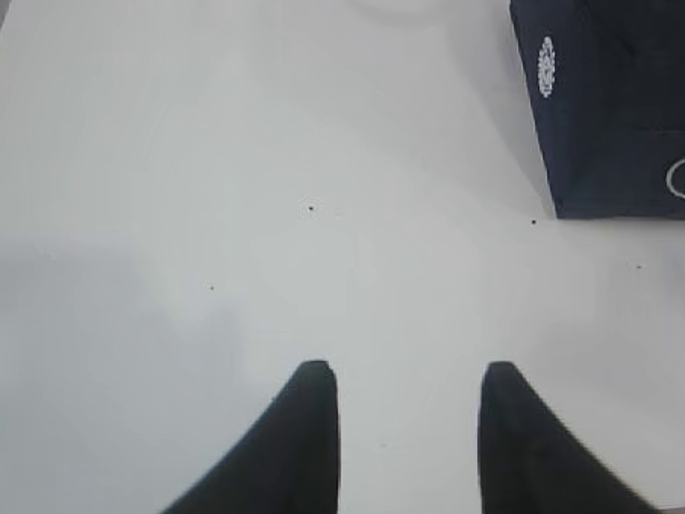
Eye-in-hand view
The z-distance from the camera to pixel 470,87 is 20 in.
The estimated depth of pixel 632,156 from the camera is 15 in.
How much farther pixel 450,111 is than pixel 28,487 from the camera: 5 in.
